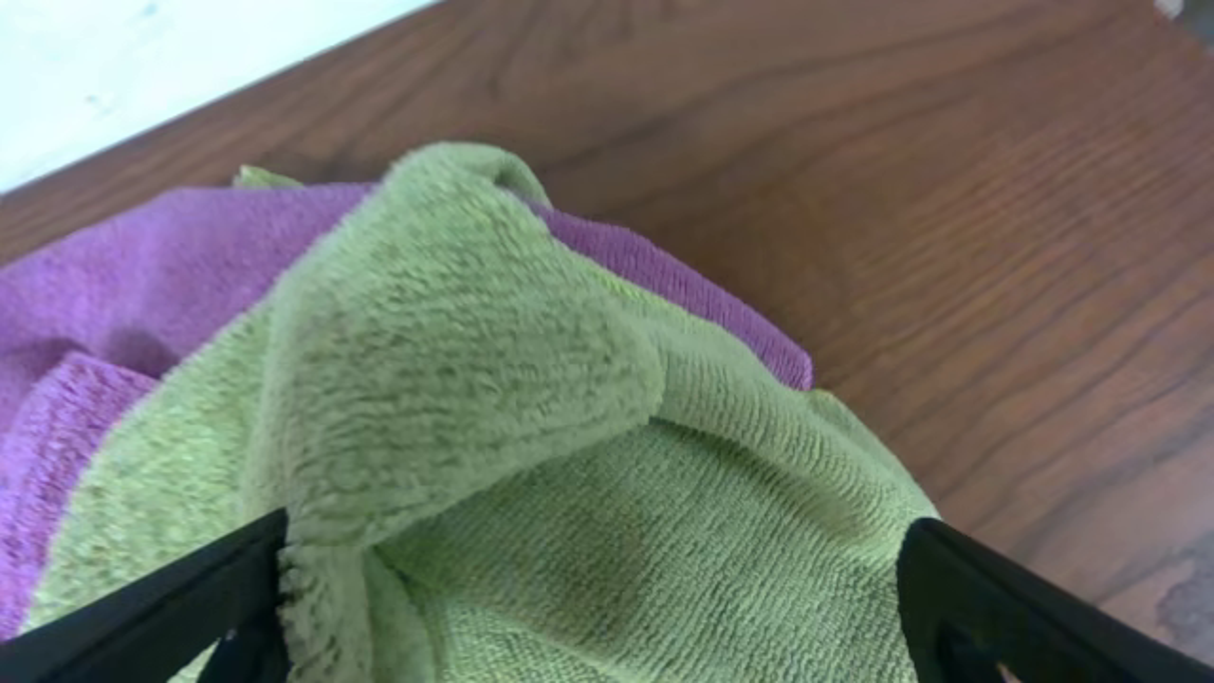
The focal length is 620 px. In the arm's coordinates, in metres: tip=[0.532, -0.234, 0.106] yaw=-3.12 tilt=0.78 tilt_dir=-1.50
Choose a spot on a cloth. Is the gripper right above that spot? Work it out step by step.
Cloth: at (588, 511)
Spot straight below the gripper: (608, 565)
Offset right in the picture: about -0.004 m
Offset up in the picture: about 0.010 m
Picture right, in the arm's axes = (cos(yaw), sin(yaw)) = (cos(-3.12), sin(-3.12)) = (-1.000, -0.022)
Picture up, in the arm's axes = (-sin(yaw), cos(yaw)) = (0.022, -1.000)
Move = offset right * picture right + offset up * picture up = -0.004 * (-1.000, -0.022) + 0.010 * (0.022, -1.000) = (0.004, -0.010) m
Target = tip + move = (0.532, -0.234) + (0.004, -0.010) = (0.536, -0.244) m
Distance to move = sqrt(0.004^2 + (-0.010)^2) = 0.011 m
Lined up (within 0.02 m)? 0.011 < 0.02, so yes
